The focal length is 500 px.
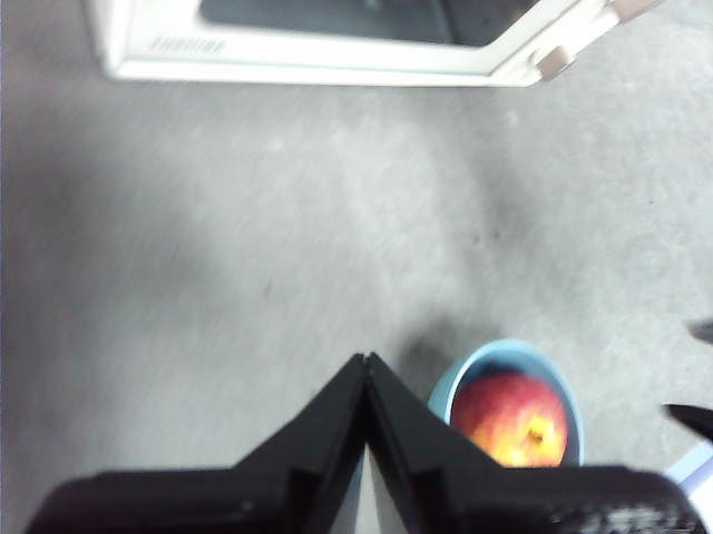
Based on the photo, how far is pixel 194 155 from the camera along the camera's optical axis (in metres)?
0.337

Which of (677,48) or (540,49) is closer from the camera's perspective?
(540,49)

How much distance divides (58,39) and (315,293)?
0.227 m

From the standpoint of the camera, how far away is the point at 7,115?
29.1 centimetres

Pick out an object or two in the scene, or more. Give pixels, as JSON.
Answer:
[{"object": "bowl", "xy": [468, 373]}]

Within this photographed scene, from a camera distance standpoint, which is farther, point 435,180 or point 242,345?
point 435,180

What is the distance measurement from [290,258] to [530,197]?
0.255 m

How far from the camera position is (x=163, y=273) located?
309 millimetres

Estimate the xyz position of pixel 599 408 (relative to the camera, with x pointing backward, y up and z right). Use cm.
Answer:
(-45.2, -12.6, 20.9)

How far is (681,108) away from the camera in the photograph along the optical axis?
0.664 m

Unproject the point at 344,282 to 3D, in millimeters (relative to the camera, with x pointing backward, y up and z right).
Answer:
(-365, -10, -14)

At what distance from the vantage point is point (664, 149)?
2.021 ft

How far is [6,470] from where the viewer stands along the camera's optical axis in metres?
0.249

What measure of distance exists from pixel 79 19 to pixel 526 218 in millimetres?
382

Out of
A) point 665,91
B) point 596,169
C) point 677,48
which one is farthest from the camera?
point 677,48

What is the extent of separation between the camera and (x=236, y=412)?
0.307m

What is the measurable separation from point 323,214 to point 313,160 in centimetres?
4.2

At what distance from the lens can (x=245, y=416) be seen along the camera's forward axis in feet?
1.014
